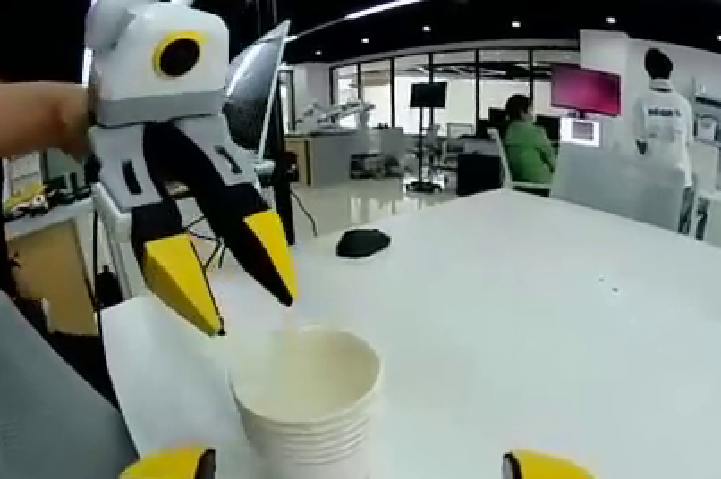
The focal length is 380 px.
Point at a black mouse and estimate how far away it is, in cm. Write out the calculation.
Position in the image: (360, 243)
Endpoints: (337, 242), (390, 242)
Apparent size = 390 - 337 = 53 px
Actual size: about 9.3 cm
Depth = focal length * actual size / apparent size = 380 * 9.3 / 53 = 66.7 cm
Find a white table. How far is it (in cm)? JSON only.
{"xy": [607, 333], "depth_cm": 38.4}
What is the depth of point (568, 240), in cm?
69.8
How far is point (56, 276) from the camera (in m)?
1.360
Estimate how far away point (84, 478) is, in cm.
19.0
